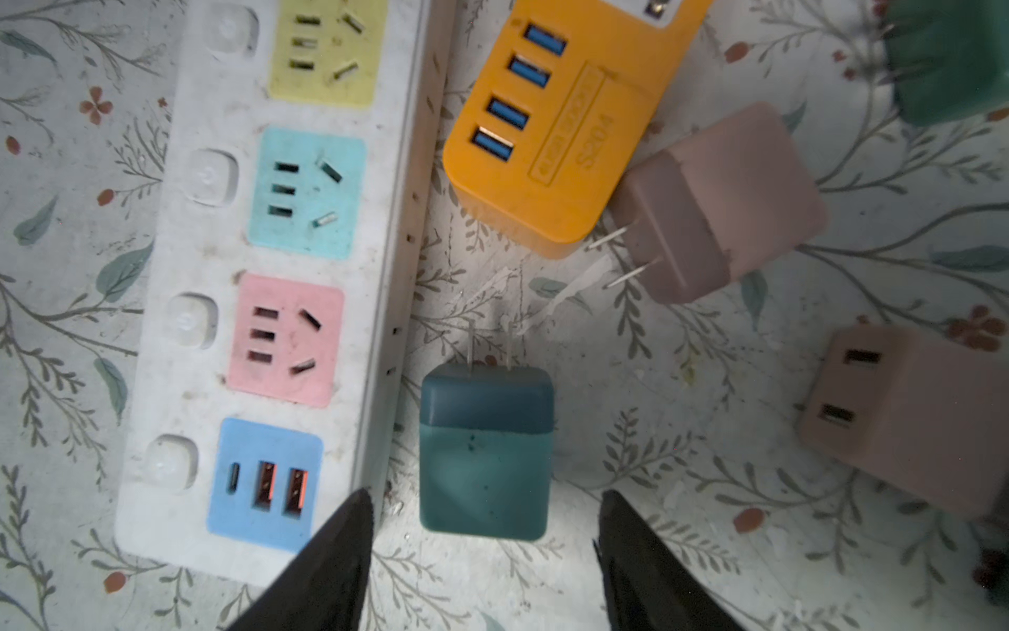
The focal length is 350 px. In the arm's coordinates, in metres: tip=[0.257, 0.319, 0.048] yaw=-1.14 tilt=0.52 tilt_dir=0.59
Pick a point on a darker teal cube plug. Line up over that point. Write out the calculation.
Darker teal cube plug: pixel (485, 453)
Where the gripper would land: (493, 493)
Offset right in the image: about -0.002 m
Offset up in the image: about 0.011 m
Image right, in the arm's axes = (cos(yaw), sin(yaw)) = (cos(-1.14), sin(-1.14)) = (0.418, -0.909)
Image up, in the arm's axes = (-sin(yaw), cos(yaw)) = (0.909, 0.418)
Move = offset right * image right + offset up * image up = -0.002 * (0.418, -0.909) + 0.011 * (0.909, 0.418) = (0.009, 0.006) m
New position = tip + move = (0.257, 0.319) + (0.009, 0.006) = (0.266, 0.325) m
Distance to move = sqrt(0.009^2 + 0.006^2) = 0.011 m
Lined up already (within 0.02 m)? 0.011 < 0.02, so yes
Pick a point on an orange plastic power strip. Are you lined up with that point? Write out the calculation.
Orange plastic power strip: pixel (545, 138)
Where the gripper would land: (493, 493)
Offset right in the image: about 0.015 m
Offset up in the image: about 0.097 m
Image right, in the arm's axes = (cos(yaw), sin(yaw)) = (cos(-1.14), sin(-1.14)) = (0.418, -0.909)
Image up, in the arm's axes = (-sin(yaw), cos(yaw)) = (0.909, 0.418)
Move = offset right * image right + offset up * image up = 0.015 * (0.418, -0.909) + 0.097 * (0.909, 0.418) = (0.094, 0.027) m
New position = tip + move = (0.257, 0.319) + (0.094, 0.027) = (0.351, 0.346) m
Distance to move = sqrt(0.094^2 + 0.027^2) = 0.098 m
Lined up (within 0.02 m)? 0.098 >= 0.02, so no
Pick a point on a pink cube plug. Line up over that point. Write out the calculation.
Pink cube plug: pixel (721, 201)
Where the gripper would land: (493, 493)
Offset right in the image: about 0.064 m
Offset up in the image: about 0.080 m
Image right, in the arm's axes = (cos(yaw), sin(yaw)) = (cos(-1.14), sin(-1.14)) = (0.418, -0.909)
Image up, in the arm's axes = (-sin(yaw), cos(yaw)) = (0.909, 0.418)
Move = offset right * image right + offset up * image up = 0.064 * (0.418, -0.909) + 0.080 * (0.909, 0.418) = (0.099, -0.025) m
New position = tip + move = (0.257, 0.319) + (0.099, -0.025) = (0.356, 0.294) m
Distance to move = sqrt(0.099^2 + (-0.025)^2) = 0.102 m
Lined up already (within 0.02 m)? 0.102 >= 0.02, so no
